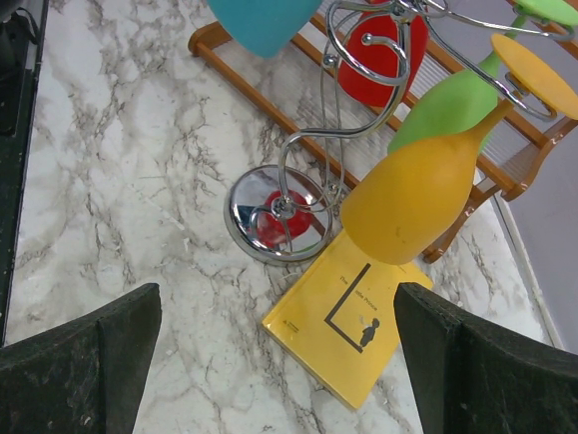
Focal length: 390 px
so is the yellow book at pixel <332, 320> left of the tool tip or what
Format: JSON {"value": false}
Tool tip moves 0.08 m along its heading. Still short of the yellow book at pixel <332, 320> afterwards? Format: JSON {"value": true}
